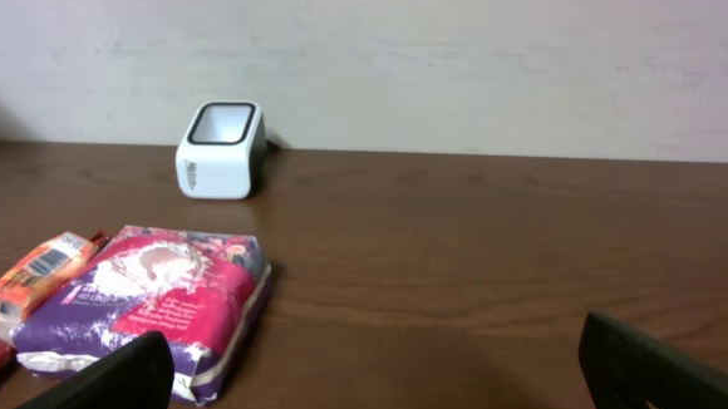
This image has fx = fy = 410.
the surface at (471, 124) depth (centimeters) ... 58.5
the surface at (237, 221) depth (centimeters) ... 45.2
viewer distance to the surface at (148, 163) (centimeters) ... 58.6
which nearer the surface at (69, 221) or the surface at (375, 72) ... surface at (69, 221)
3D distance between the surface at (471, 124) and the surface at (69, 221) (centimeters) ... 51.9
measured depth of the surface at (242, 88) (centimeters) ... 59.1
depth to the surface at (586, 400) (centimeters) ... 26.1
